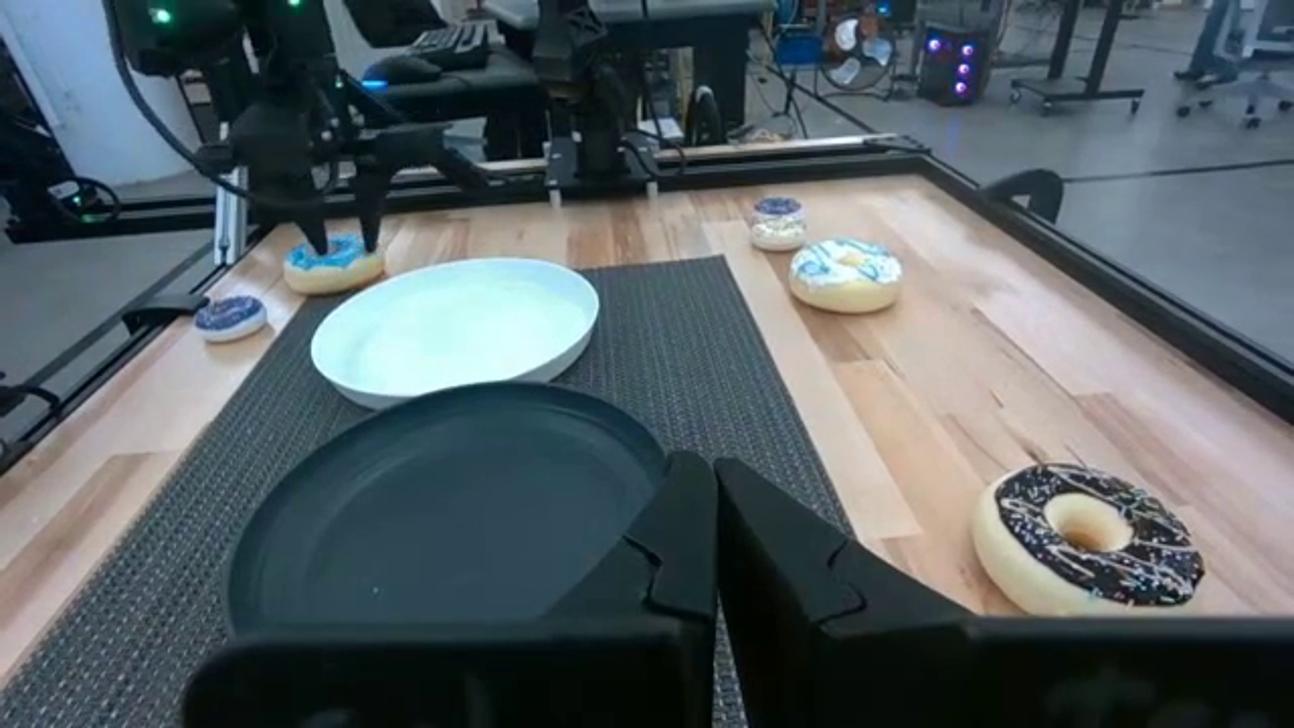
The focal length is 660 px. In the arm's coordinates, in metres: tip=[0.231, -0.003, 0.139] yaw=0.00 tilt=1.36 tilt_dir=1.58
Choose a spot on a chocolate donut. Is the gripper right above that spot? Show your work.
Chocolate donut: at (1084, 549)
Where the gripper would land: below the picture
Gap right in the picture ≈ 0.165 m
Gap up in the picture ≈ 0.103 m
Picture right, in the arm's axes = (cos(yaw), sin(yaw)) = (cos(0.00), sin(0.00)) = (1.000, 0.000)
Picture up, in the arm's axes = (-sin(yaw), cos(yaw)) = (0.000, 1.000)
Move = gap right * picture right + gap up * picture up = 0.165 * (1.000, 0.000) + 0.103 * (0.000, 1.000) = (0.165, 0.103) m
Target = tip + move = (0.231, -0.003) + (0.165, 0.103) = (0.396, 0.100) m
Distance to move = sqrt(0.165^2 + 0.103^2) = 0.195 m
Lined up (within 0.02 m)? 0.195 >= 0.02, so no
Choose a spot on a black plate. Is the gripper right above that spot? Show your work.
Black plate: at (447, 516)
Where the gripper would land: below the picture
Gap right in the picture ≈ -0.110 m
Gap up in the picture ≈ 0.147 m
Picture right, in the arm's axes = (cos(yaw), sin(yaw)) = (cos(0.00), sin(0.00)) = (1.000, 0.000)
Picture up, in the arm's axes = (-sin(yaw), cos(yaw)) = (0.000, 1.000)
Move = gap right * picture right + gap up * picture up = -0.110 * (1.000, 0.000) + 0.147 * (0.000, 1.000) = (-0.110, 0.147) m
Target = tip + move = (0.231, -0.003) + (-0.110, 0.147) = (0.121, 0.144) m
Distance to move = sqrt((-0.110)^2 + 0.147^2) = 0.184 m
Lined up (within 0.02 m)? 0.184 >= 0.02, so no
